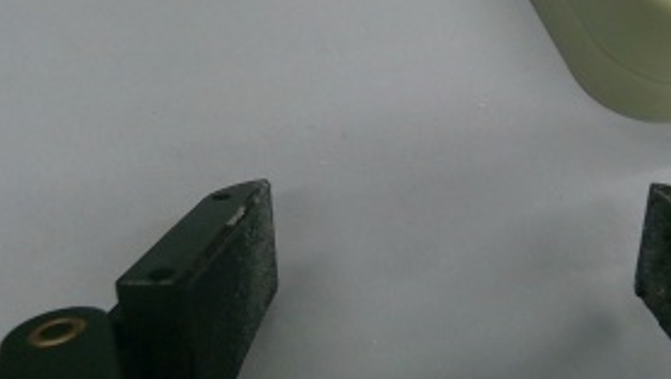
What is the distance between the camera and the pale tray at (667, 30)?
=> about 10.1 cm
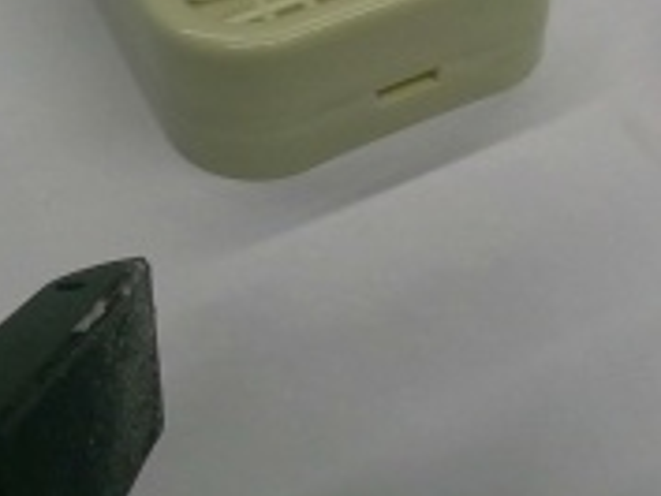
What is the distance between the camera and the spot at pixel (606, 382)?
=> about 13.7 cm
